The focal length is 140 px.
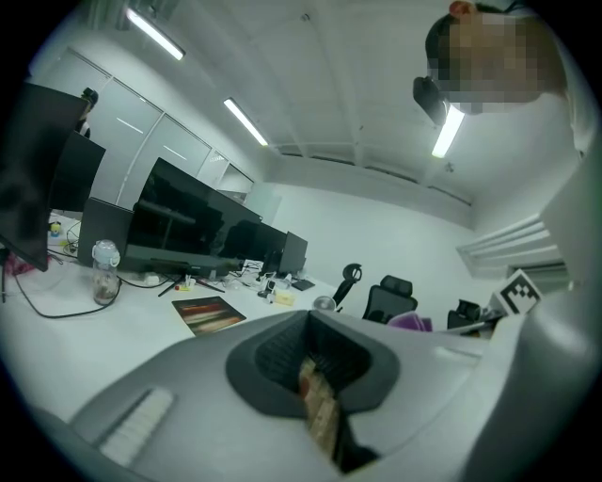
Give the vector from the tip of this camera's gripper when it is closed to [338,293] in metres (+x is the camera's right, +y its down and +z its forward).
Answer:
(0.288, 0.403, 1.064)

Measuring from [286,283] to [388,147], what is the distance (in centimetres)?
322.7

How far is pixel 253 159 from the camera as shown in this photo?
11.420 feet

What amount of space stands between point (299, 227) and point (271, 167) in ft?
7.749

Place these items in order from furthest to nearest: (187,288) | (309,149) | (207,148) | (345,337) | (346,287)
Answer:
(309,149) > (207,148) > (346,287) > (187,288) > (345,337)

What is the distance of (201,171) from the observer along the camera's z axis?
2426 mm

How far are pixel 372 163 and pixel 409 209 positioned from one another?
1.467 metres

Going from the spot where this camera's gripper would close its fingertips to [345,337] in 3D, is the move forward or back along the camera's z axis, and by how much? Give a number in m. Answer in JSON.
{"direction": "back", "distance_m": 0.043}

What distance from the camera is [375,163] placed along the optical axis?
10.189ft

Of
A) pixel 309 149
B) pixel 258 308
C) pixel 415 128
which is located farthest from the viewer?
pixel 309 149

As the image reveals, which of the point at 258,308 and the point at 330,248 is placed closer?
the point at 258,308

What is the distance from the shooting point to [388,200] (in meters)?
2.925

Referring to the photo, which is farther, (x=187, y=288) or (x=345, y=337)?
(x=187, y=288)

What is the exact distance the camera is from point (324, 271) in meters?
3.006

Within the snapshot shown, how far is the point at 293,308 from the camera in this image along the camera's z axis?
32.35 inches

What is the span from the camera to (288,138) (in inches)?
127.31

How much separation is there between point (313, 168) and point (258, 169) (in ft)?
5.256

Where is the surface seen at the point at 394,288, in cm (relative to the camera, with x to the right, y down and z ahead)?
(99.5, 52.5, 136.3)

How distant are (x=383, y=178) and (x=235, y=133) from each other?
3.769 meters

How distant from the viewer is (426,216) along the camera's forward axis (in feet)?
8.501

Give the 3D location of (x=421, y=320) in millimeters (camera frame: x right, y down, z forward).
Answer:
(156, 105, 140)

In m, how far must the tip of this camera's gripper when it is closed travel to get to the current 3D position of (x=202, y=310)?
0.567

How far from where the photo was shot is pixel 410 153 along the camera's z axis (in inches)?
92.01

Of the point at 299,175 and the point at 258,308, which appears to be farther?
the point at 299,175

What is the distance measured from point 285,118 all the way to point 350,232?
115.07 inches

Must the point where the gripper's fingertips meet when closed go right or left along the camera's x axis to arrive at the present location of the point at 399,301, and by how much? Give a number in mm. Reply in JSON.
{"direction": "right", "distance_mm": 981}

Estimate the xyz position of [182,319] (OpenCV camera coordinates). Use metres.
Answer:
(-0.401, 0.261, 0.347)
